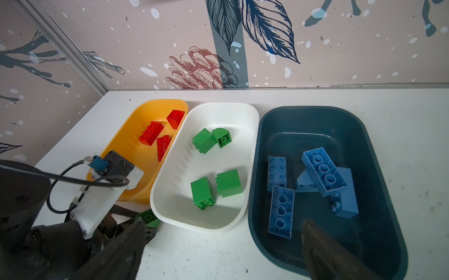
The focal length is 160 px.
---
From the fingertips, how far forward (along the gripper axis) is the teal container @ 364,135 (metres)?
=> 0.151
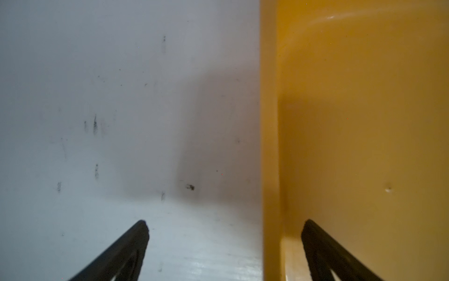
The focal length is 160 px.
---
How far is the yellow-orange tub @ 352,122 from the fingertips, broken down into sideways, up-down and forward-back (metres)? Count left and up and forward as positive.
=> -0.088, 0.048, 0.036
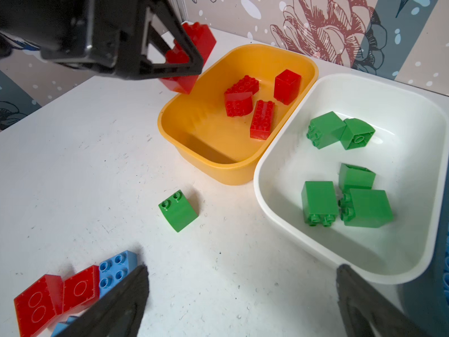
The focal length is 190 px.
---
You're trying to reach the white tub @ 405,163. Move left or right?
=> right
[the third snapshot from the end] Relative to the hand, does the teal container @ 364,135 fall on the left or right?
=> right
